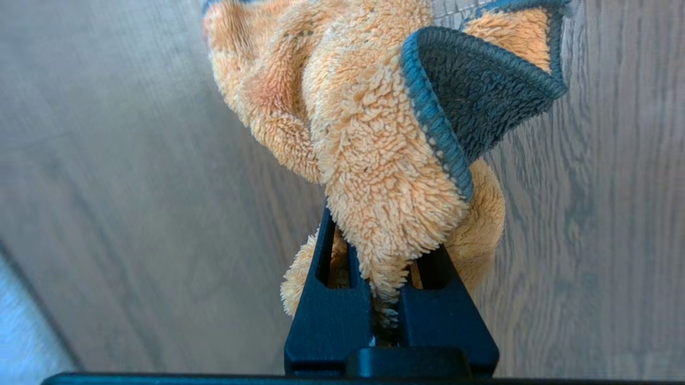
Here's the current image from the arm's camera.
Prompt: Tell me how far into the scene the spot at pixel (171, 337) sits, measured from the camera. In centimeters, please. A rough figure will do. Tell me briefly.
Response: From where the picture was taken, the spot at pixel (171, 337) is about 35 centimeters away.

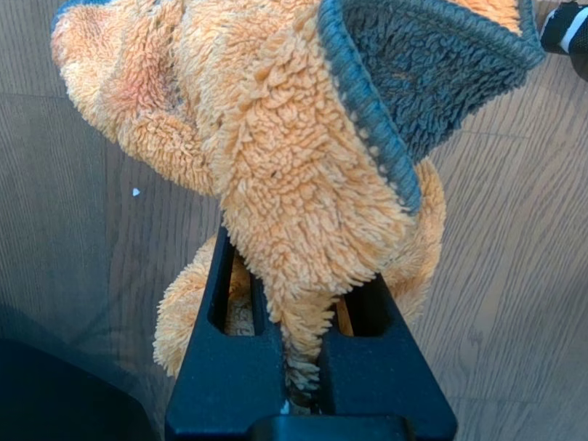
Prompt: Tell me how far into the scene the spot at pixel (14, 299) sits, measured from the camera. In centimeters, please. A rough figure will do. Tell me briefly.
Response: From where the picture was taken, the spot at pixel (14, 299) is about 46 centimeters away.

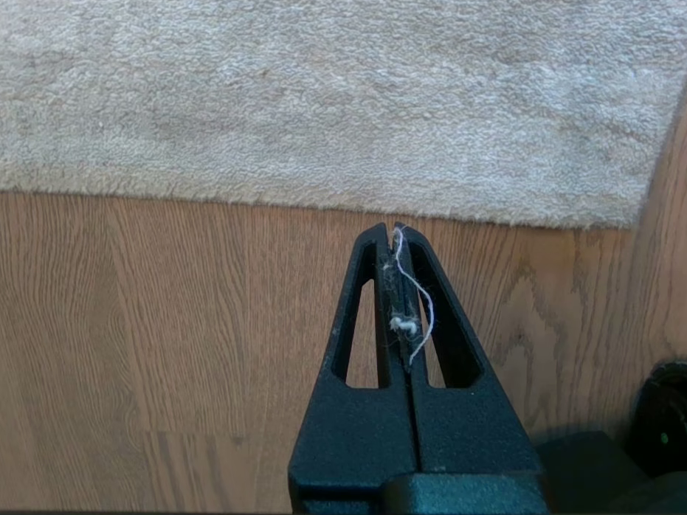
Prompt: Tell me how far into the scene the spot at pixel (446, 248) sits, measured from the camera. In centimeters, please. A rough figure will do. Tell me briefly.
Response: From where the picture was taken, the spot at pixel (446, 248) is about 45 centimeters away.

